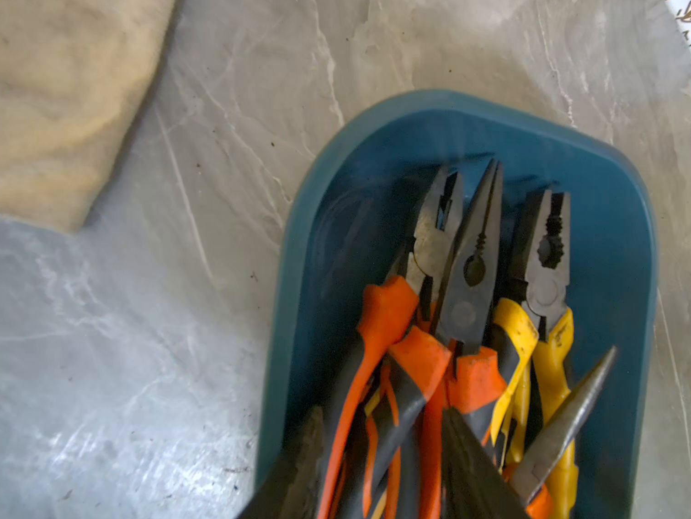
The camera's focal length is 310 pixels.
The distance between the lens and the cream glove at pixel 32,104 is 10.6 centimetres.
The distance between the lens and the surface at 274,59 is 13.1 centimetres.
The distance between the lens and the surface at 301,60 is 13.4 centimetres.
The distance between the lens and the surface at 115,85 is 11.2 centimetres.
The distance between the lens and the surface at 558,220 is 13.0 centimetres.
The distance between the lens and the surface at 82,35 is 10.8 centimetres.
